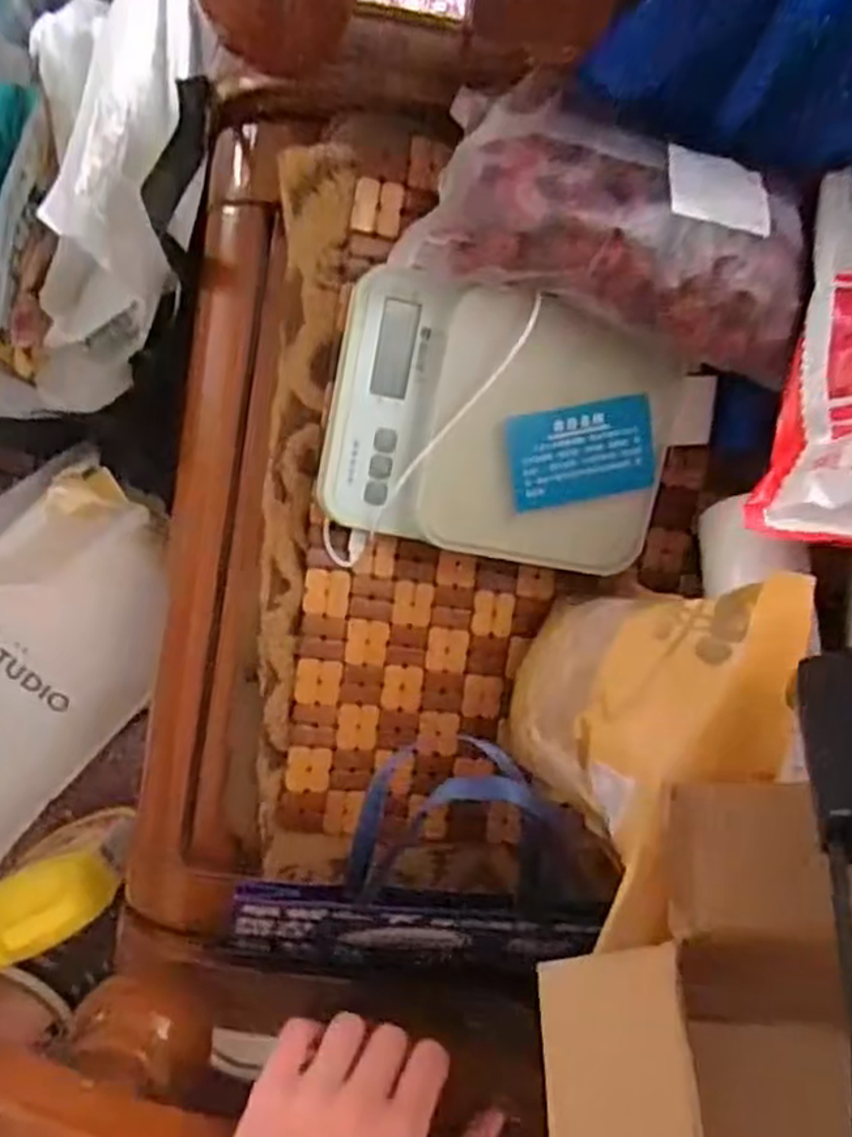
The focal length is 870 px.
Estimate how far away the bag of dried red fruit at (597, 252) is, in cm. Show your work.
Edge pixels: (444, 169), (806, 290)
True size: about 19.5 cm
Size in pixels = sqrt((806 - 444)^2 + (290 - 169)^2) = 382 px
Distance = focal length * true size / size in pixels = 870 * 19.5 / 382 = 44.4 cm
